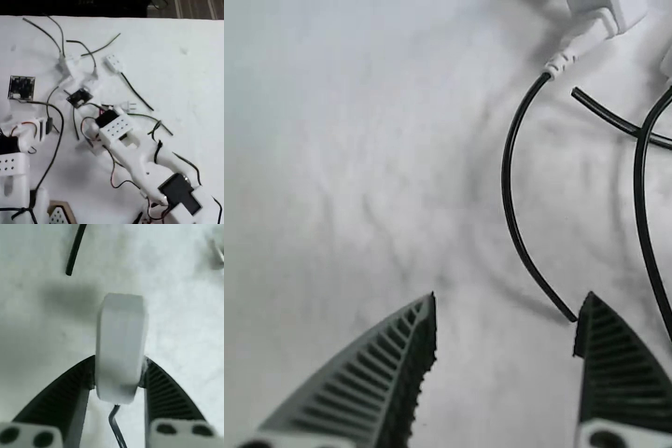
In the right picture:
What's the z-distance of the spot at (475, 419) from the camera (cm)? 18.7 cm
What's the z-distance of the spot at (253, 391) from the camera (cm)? 20.3 cm
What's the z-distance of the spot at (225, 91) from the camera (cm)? 24.2 cm
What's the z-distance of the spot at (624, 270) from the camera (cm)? 19.1 cm
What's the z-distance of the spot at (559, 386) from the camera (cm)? 18.5 cm
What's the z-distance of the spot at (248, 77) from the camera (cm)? 24.2 cm
